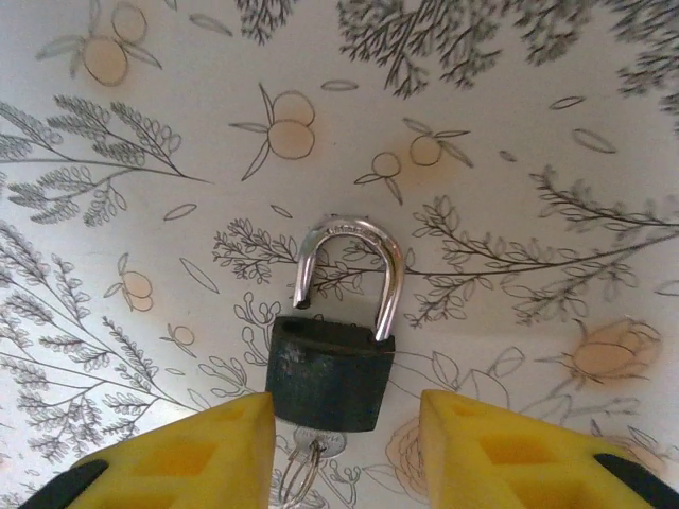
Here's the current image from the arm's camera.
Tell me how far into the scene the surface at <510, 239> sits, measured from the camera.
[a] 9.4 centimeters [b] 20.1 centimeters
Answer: a
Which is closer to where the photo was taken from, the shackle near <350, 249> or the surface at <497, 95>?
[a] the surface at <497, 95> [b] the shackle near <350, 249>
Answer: a
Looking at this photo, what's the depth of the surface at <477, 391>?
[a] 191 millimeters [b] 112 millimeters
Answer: b
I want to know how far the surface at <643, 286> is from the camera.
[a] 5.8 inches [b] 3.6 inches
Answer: b
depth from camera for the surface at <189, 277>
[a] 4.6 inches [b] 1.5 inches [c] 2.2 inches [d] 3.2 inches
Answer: a
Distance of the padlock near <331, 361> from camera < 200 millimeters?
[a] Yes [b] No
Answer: a
